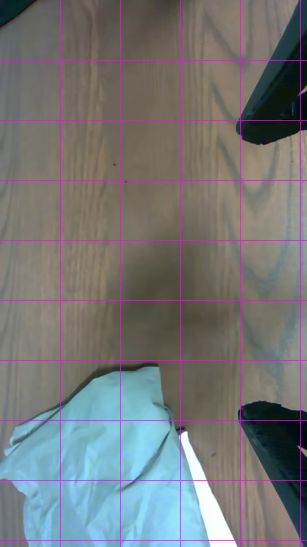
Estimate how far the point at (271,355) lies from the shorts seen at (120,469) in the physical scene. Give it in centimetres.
Estimated: 21.9 centimeters.

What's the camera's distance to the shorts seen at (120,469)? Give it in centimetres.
Somewhere near 31.5 centimeters.

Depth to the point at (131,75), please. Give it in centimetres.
43.9 centimeters or so.

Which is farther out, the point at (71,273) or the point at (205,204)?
The point at (71,273) sits farther back.

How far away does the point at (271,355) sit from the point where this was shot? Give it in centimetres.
I'd say 32.5 centimeters.

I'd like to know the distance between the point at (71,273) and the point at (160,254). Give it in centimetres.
Best guess: 15.6 centimeters.

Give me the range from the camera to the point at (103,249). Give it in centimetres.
Approximately 43.1 centimeters.

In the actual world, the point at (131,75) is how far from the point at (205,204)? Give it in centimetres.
It's about 25.5 centimeters.

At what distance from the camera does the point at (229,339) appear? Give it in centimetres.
Estimated at 34.6 centimeters.

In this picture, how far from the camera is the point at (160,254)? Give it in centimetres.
Its depth is about 39.3 centimeters.

